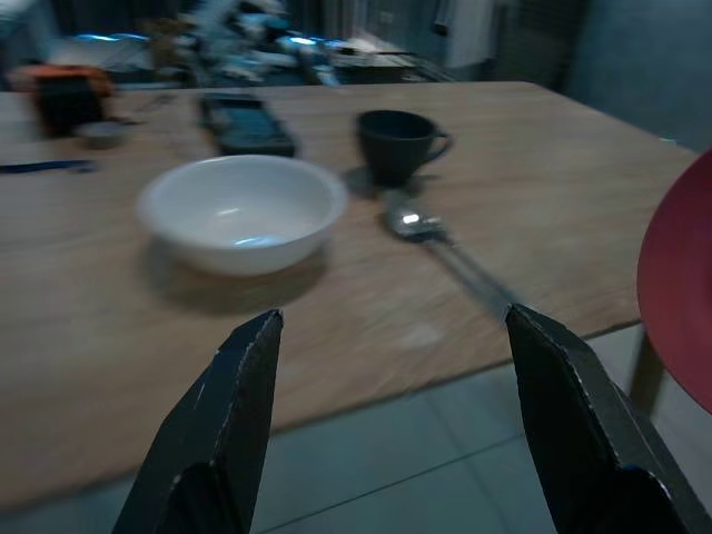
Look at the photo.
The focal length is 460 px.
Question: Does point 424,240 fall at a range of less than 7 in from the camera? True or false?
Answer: False

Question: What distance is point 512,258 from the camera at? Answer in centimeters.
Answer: Depth: 40.1 cm.

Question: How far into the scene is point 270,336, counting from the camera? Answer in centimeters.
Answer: Estimated at 10.1 cm.

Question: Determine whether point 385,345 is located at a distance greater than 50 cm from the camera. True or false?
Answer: False

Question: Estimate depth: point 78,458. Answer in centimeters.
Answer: It's 22.1 cm away.

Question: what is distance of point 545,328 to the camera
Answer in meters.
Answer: Roughly 0.092 m from the viewpoint.

